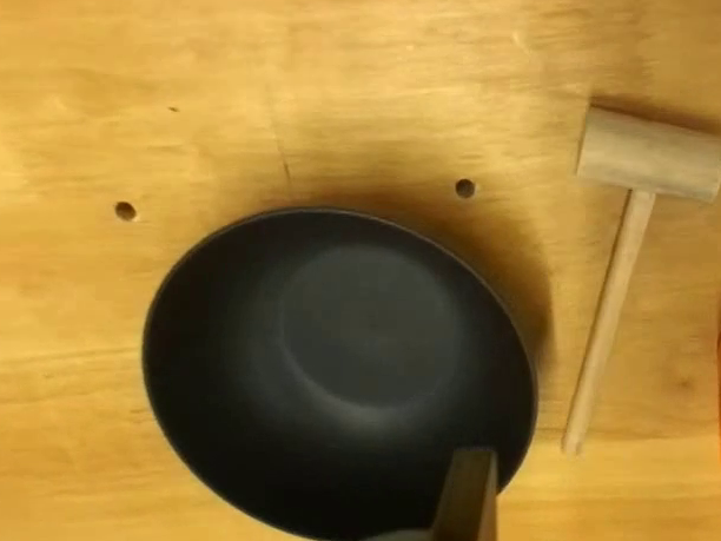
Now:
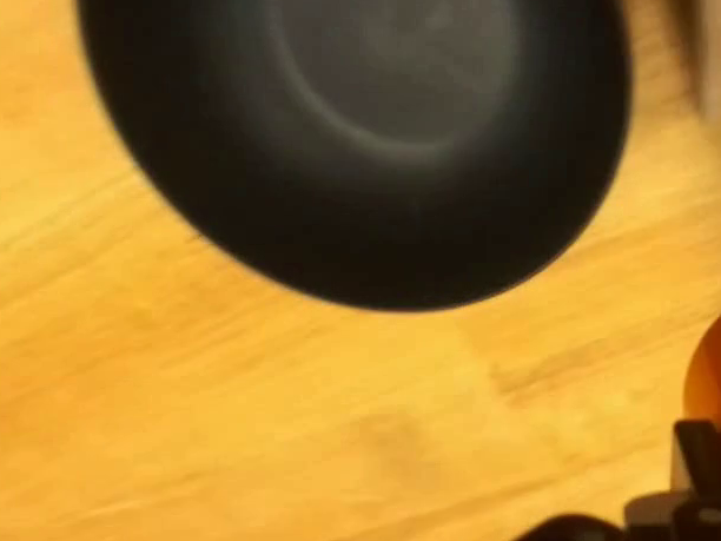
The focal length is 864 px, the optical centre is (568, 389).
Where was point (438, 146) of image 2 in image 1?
[371, 414]
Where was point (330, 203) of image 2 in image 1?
[276, 435]
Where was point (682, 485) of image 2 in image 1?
on the gripper
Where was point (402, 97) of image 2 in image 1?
[356, 375]
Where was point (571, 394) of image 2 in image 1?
out of view
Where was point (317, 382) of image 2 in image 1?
[193, 540]
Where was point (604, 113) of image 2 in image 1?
[504, 456]
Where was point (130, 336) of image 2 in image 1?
[40, 463]
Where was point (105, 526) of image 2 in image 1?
out of view
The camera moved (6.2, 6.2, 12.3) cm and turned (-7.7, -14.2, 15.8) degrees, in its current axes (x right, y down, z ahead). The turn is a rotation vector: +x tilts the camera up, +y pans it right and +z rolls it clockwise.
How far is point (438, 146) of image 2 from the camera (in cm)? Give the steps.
In image 1: (371, 414)
Lens distortion: small
Without the rotation = (371, 414) rotated by (7.7, 14.2, -15.8) degrees = (584, 322)
Disparity in y = 322 − 146 = 176 px
Pixels from centre = 322 − 389 = -67 px
Depth = (focal length × move down − pixels from centre × move ahead) / disparity = (864 × 6.2 − (-67) × 12.3) / 176 = (5356.8 − (-824.1)) / 176 = 6180.9 / 176 = 35.1 cm
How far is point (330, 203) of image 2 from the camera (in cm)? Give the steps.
In image 1: (276, 435)
Lens distortion: small
Without the rotation = (276, 435) rotated by (7.7, 14.2, -15.8) degrees = (505, 366)
Disparity in x = 505 − 330 = 175 px
Pixels from centre = 505 − 568 = -63 px
Depth = (focal length × move right − pixels from centre × move ahead) / disparity = (864 × 6.2 − (-63) × 12.3) / 175 = (5356.8 − (-774.9)) / 175 = 6131.7 / 175 = 35.0 cm
